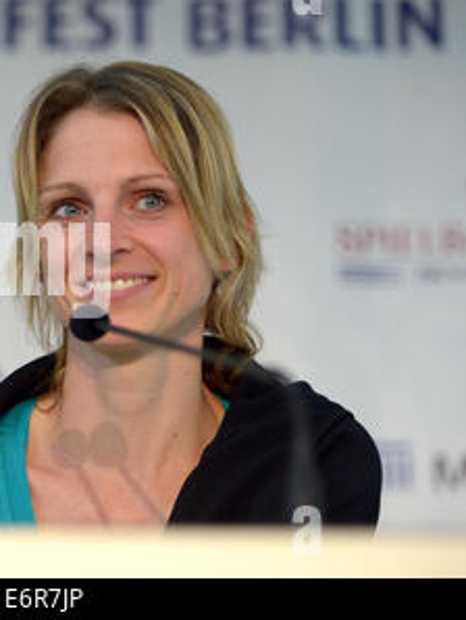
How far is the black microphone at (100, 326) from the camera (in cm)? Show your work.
Opposite edges: (75, 309), (249, 365)
Real size parallel to the image plane: about 13.1 cm
Apparent size = sqrt((249 - 75)^2 + (365 - 309)^2) = 183 px
Focal length: about 2320 px
Depth = focal length * real size / apparent size = 2320 * 13.1 / 183 = 166.1 cm
